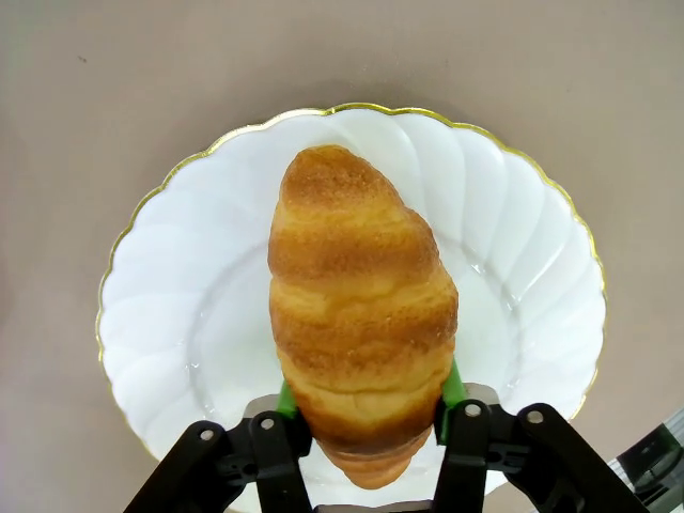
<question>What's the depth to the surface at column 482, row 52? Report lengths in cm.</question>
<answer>About 11.7 centimeters.</answer>
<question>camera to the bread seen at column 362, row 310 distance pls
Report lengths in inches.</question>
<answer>About 4.0 inches.</answer>
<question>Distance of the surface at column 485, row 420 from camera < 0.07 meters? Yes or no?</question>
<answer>No.</answer>
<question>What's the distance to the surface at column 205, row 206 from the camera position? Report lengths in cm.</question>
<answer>About 12.1 centimeters.</answer>
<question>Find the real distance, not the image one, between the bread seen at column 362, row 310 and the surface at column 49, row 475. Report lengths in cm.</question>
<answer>About 30.0 centimeters.</answer>
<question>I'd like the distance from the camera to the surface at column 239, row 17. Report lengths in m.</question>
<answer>About 0.110 meters.</answer>
